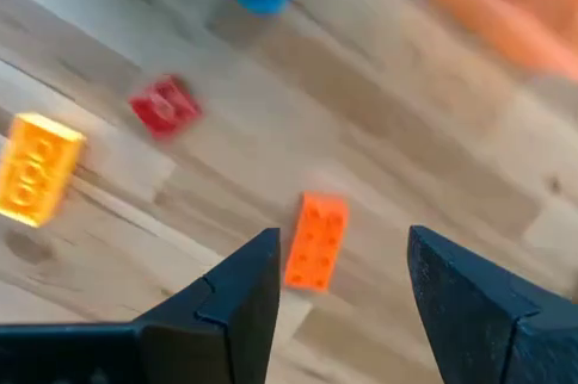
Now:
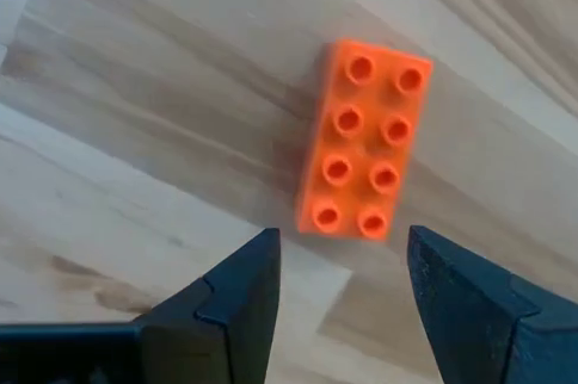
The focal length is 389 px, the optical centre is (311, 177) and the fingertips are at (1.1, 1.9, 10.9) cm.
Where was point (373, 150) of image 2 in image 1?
[320, 250]
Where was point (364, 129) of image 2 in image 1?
[316, 240]
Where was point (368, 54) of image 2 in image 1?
[317, 208]
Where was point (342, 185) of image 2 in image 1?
[305, 264]
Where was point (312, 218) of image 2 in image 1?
[289, 279]
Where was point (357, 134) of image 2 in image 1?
[313, 242]
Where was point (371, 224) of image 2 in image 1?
[318, 283]
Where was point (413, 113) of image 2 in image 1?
[339, 234]
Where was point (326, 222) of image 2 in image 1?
[296, 281]
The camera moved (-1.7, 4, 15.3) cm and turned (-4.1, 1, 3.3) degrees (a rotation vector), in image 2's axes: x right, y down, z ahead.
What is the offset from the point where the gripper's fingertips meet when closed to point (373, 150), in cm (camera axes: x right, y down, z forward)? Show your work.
In image 1: (320, 250)
Lens distortion: small
With the camera's turn undone = (320, 250) rotated by (4.1, -1, -3.3) degrees = (316, 221)
Parallax in y = 221 - 150 = 71 px
Pixels from centre = 221 - 177 = 44 px
Depth = (focal length * move down - pixels from centre * move ahead) / parallax = (389 * 4 - 44 * 15.3) / 71 = (1556 - 673.2) / 71 = 882.8 / 71 = 12.4 cm
Right of the camera = (x - centre x) * depth / focal length = (373 - 311) * 12.4 / 389 = 2.0 cm
Down from the camera = (y - centre y) * depth / focal length = (150 - 177) * 12.4 / 389 = -0.9 cm
Offset = (right, down, depth) - fingertips = (2.0, -0.9, 12.4) - (1.1, 1.9, 10.9) = (0.9, -2.8, 1.5) cm
Between the fingers? no
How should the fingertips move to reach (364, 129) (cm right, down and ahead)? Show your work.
In image 1: (316, 240)
Lens distortion: small
With the camera's turn undone = (316, 240) rotated by (4.1, -1, -3.3) degrees = (312, 212)
Parallax in y = 212 - 129 = 83 px
Pixels from centre = 212 - 177 = 35 px
Depth = (focal length * move down - pixels from centre * move ahead) / parallax = (389 * 4 - 35 * 15.3) / 83 = (1556 - 535.5) / 83 = 1020.5 / 83 = 12.3 cm
Right of the camera = (x - centre x) * depth / focal length = (364 - 311) * 12.3 / 389 = 1.7 cm
Down from the camera = (y - centre y) * depth / focal length = (129 - 177) * 12.3 / 389 = -1.5 cm
Offset = (right, down, depth) - fingertips = (1.7, -1.5, 12.3) - (1.1, 1.9, 10.9) = (0.6, -3.4, 1.4) cm
Between the fingers? no
